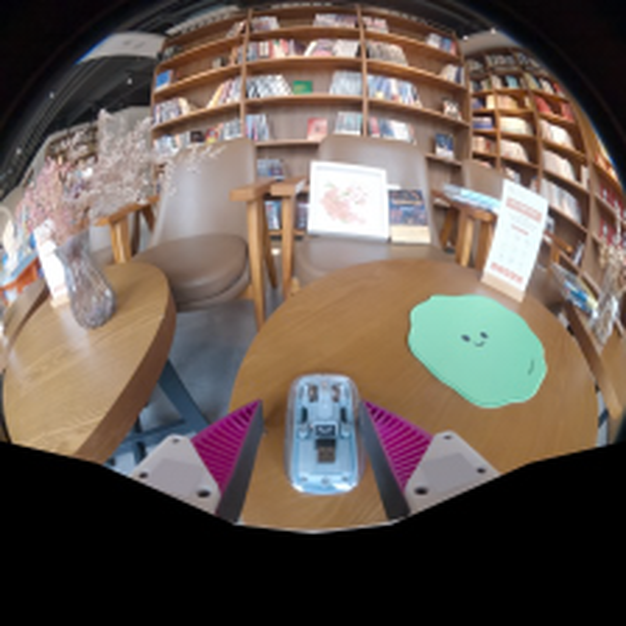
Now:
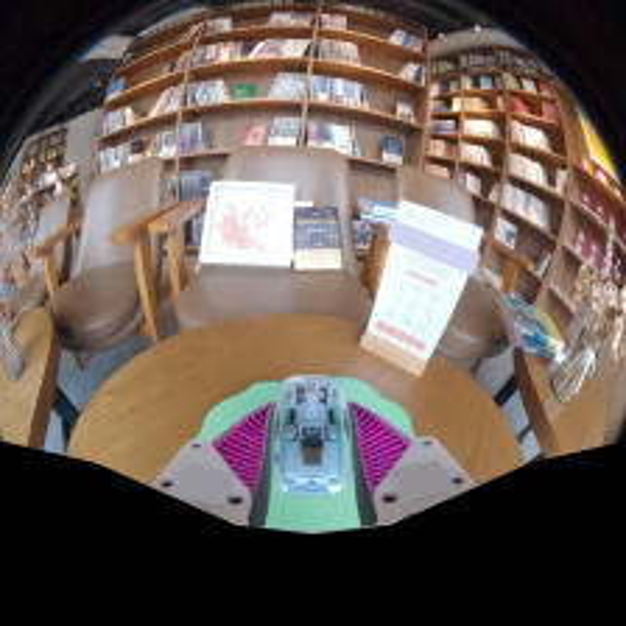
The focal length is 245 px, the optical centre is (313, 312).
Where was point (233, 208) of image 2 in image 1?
[333, 186]
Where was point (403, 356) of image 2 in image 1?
[509, 287]
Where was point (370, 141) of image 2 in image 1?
[423, 136]
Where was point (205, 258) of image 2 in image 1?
[312, 227]
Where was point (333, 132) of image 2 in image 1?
[393, 127]
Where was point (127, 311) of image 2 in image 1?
[236, 271]
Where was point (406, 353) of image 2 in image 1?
[511, 285]
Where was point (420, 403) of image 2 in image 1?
[527, 317]
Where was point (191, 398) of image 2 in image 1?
[387, 305]
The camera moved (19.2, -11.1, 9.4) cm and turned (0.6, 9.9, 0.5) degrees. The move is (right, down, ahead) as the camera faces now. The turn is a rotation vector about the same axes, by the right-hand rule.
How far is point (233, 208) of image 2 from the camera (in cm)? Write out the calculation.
Same point in image 1: (333, 186)
Lens distortion: too large to triangulate
Depth ≈ 71.6 cm
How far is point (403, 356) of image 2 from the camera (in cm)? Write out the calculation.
Same point in image 1: (509, 287)
Lens distortion: too large to triangulate
Depth ≈ 33.7 cm
